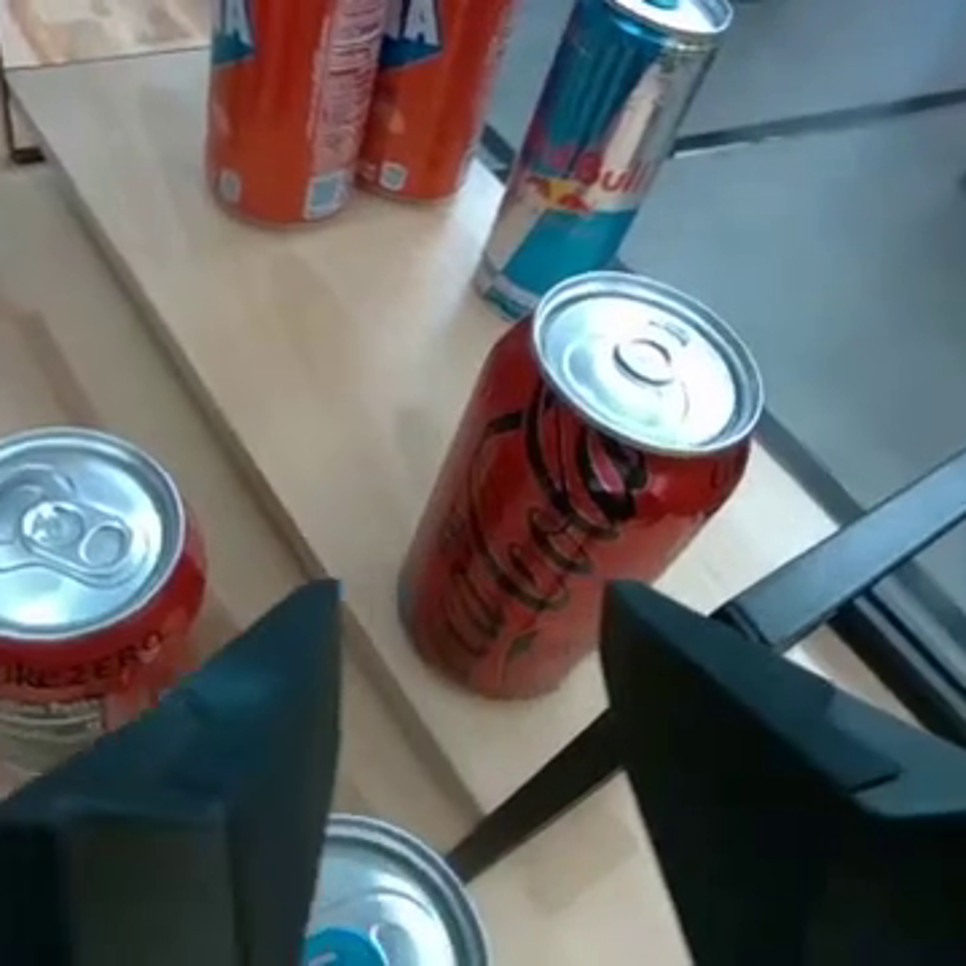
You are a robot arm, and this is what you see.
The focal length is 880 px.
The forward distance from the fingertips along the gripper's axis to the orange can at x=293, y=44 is 25 centimeters.
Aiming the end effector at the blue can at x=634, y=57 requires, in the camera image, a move up.
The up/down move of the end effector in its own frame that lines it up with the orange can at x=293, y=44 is 9 centimeters up.
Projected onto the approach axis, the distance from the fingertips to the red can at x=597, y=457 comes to 7 centimeters.
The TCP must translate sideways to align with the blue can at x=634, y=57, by 6 centimeters right.
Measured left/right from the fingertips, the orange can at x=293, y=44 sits 5 centimeters left.
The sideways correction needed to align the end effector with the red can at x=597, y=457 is 3 centimeters right.
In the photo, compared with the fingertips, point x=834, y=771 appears lower.
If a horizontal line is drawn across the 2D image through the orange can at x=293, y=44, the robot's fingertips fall below it.
